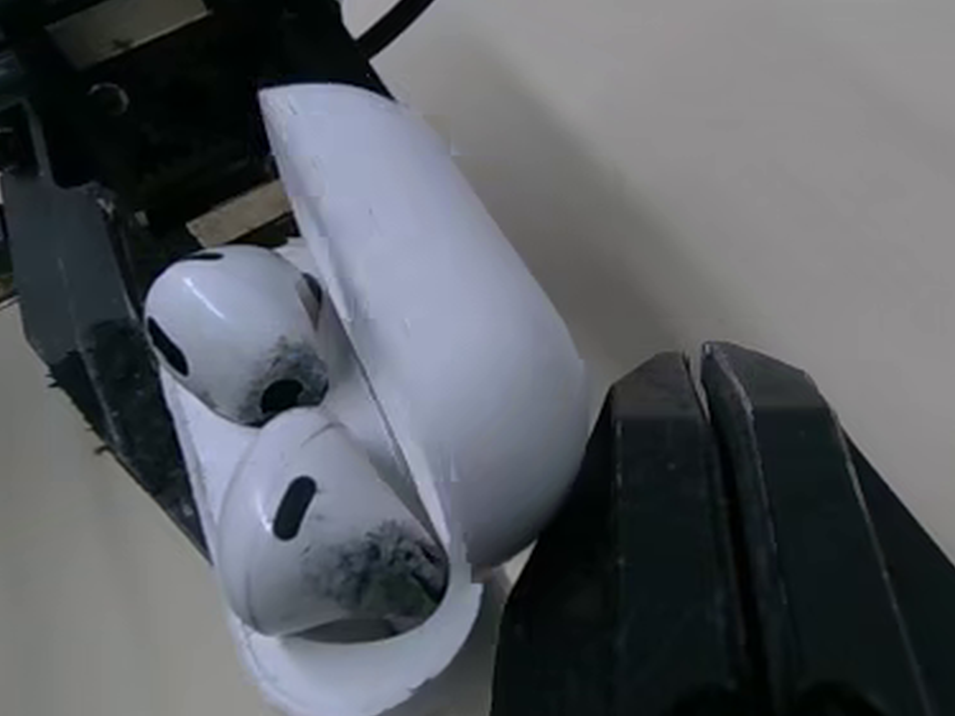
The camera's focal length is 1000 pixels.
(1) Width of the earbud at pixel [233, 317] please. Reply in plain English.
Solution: Measured across, the earbud at pixel [233, 317] comes to 1.4 cm.
